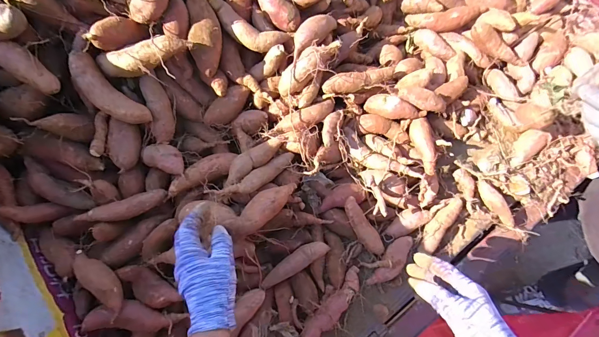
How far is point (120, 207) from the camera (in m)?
0.497
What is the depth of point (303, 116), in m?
0.552
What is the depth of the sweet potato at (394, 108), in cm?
58.1
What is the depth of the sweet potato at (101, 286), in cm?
48.6
